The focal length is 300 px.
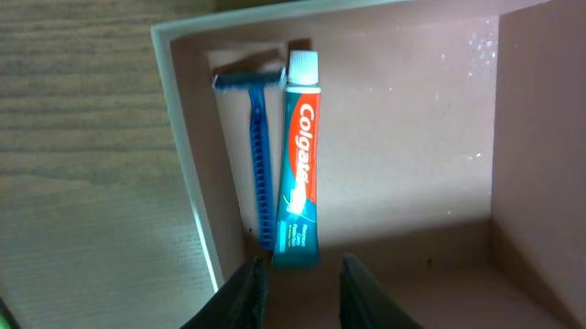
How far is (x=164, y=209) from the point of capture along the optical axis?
203 millimetres

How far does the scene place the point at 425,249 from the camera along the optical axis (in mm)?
229

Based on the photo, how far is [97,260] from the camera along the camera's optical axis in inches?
8.21

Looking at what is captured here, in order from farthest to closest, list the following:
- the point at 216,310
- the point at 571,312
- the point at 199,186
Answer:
the point at 571,312 > the point at 199,186 > the point at 216,310

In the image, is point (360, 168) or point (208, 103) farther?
point (360, 168)

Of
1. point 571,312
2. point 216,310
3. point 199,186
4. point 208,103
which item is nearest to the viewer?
point 216,310

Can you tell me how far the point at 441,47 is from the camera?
7.47 inches

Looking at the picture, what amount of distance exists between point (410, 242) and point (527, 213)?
0.254 ft

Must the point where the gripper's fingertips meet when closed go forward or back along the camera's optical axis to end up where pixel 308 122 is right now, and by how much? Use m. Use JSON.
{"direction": "forward", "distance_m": 0.081}

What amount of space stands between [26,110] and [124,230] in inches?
3.72

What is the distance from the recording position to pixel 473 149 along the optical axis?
0.212m

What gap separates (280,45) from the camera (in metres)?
0.179

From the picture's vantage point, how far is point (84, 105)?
181mm

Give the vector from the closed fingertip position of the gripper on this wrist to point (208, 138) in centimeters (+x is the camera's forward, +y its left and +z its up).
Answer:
(4.1, 3.9, 4.6)

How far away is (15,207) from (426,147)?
279 mm

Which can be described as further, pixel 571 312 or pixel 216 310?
pixel 571 312

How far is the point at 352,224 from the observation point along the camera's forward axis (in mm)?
217

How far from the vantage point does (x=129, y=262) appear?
0.693 ft

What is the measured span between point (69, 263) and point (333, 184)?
0.638 feet

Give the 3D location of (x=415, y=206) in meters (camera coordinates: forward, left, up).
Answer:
(0.219, -0.089, -0.031)

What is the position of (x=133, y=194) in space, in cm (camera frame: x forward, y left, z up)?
(19.8, 10.9, -2.0)

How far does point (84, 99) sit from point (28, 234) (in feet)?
0.338

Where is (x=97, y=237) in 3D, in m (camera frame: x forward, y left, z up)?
(0.204, 0.137, -0.050)

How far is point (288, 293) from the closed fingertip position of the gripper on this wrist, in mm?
146

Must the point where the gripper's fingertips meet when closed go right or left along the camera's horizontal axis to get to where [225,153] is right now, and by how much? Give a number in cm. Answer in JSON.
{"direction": "left", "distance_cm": 4.2}

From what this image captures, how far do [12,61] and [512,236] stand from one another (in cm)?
33.8

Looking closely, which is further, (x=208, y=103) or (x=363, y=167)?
(x=363, y=167)
